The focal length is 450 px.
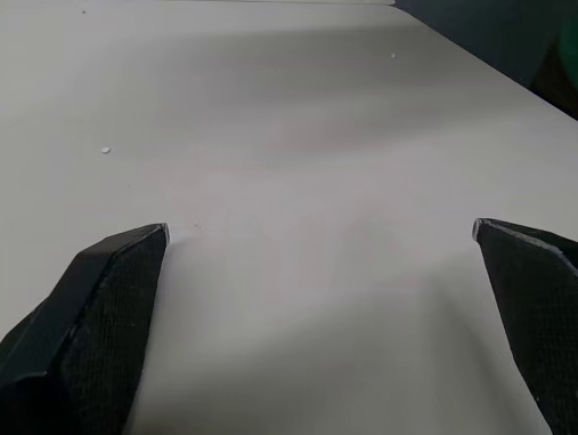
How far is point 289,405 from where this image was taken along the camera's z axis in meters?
0.099

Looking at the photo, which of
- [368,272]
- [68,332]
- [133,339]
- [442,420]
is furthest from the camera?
[368,272]

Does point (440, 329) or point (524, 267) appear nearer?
point (524, 267)

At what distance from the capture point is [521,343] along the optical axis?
0.084 metres

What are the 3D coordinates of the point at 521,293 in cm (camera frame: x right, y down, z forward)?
(4.3, 1.4, 8.5)

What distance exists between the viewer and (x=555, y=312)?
7.5 centimetres

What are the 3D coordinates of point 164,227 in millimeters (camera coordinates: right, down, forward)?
(-30, 2, 109)

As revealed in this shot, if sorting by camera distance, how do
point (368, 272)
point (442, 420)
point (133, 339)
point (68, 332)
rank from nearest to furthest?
point (68, 332)
point (133, 339)
point (442, 420)
point (368, 272)

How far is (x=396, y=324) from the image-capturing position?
0.391 feet

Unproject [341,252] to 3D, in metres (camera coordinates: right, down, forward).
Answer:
(0.016, 0.010, 0.136)

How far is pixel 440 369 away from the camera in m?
0.111

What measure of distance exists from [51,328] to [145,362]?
0.038 m

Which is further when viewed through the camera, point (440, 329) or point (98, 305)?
point (440, 329)

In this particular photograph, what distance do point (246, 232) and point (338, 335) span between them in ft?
0.132

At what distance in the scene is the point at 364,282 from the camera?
0.128m

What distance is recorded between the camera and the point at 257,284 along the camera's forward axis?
0.120 metres

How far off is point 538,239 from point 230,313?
0.226 feet

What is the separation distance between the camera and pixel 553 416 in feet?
0.242

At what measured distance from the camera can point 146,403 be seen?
0.090 m

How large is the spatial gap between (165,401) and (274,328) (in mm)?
31

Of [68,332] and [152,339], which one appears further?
[152,339]
